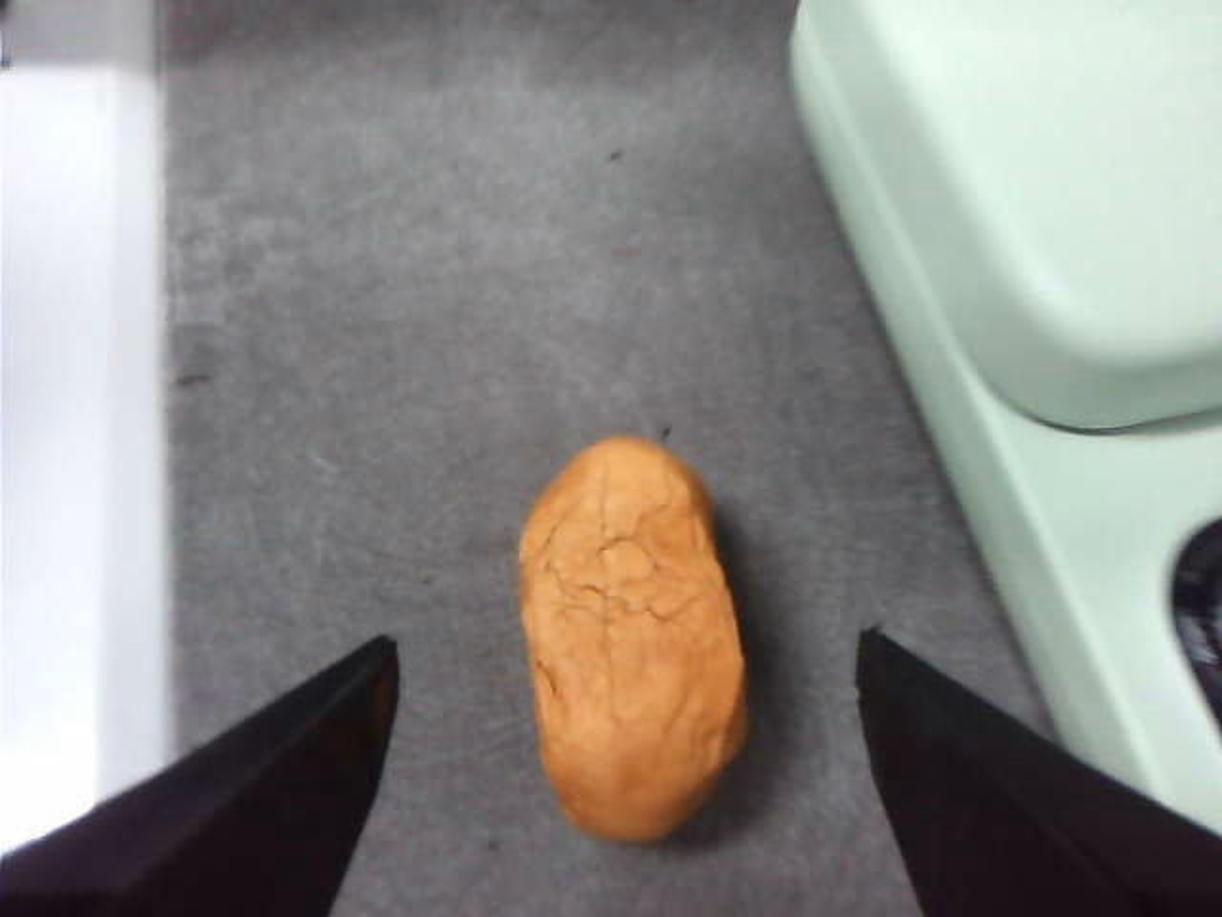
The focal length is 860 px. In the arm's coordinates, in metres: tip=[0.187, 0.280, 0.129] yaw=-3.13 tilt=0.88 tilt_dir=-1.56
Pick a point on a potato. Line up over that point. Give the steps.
Potato: at (631, 625)
Spot straight below the gripper: (626, 747)
Error right in the image ~ 0.001 m
Error up in the image ~ 0.025 m
Image right, in the arm's axes = (cos(yaw), sin(yaw)) = (cos(-3.13), sin(-3.13)) = (-1.000, -0.012)
Image up, in the arm's axes = (-sin(yaw), cos(yaw)) = (0.012, -1.000)
Move = error right * image right + error up * image up = 0.001 * (-1.000, -0.012) + 0.025 * (0.012, -1.000) = (-0.001, -0.025) m
New position = tip + move = (0.187, 0.280) + (-0.001, -0.025) = (0.186, 0.255) m
Length of the move = sqrt((-0.001)**2 + (-0.025)**2) = 0.025 m
Lined up to begin with (within 0.02 m)? 0.025 >= 0.02, so no
